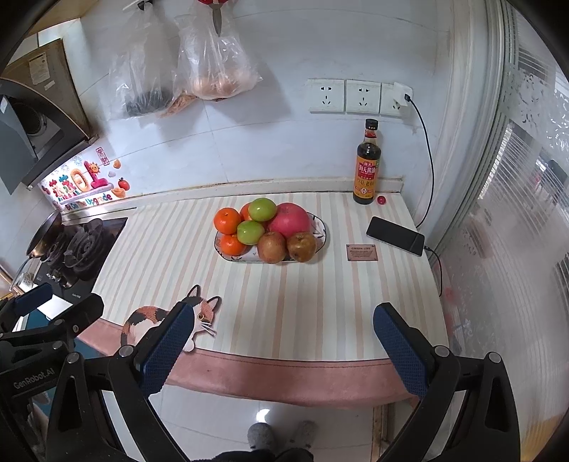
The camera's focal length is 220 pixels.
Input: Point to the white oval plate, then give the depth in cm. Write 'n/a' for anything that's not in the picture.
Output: (322, 227), 53.8 centimeters
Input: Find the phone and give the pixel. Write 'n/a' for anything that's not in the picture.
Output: (395, 235)
